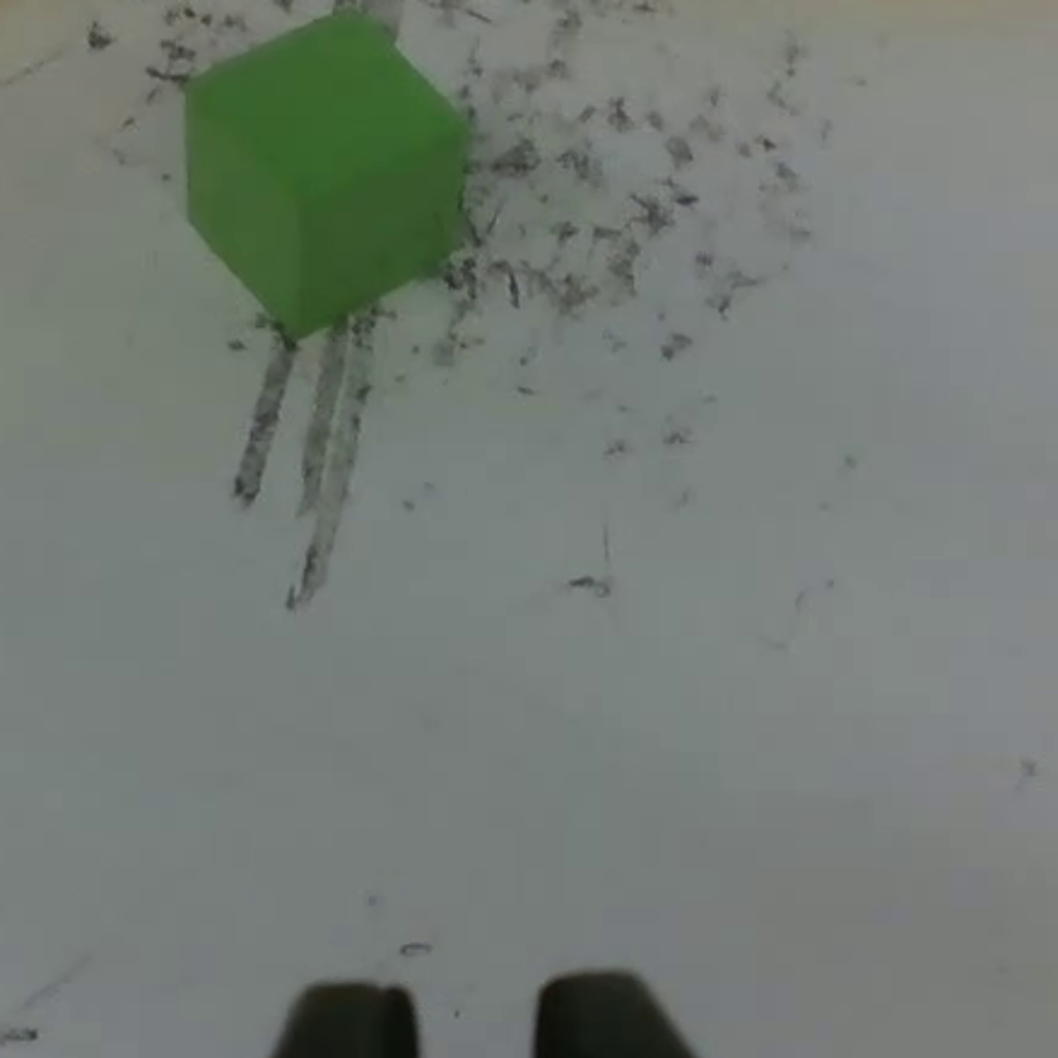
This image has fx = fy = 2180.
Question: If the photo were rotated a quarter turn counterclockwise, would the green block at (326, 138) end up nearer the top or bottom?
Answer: bottom

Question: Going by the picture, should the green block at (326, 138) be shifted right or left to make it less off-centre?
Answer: right

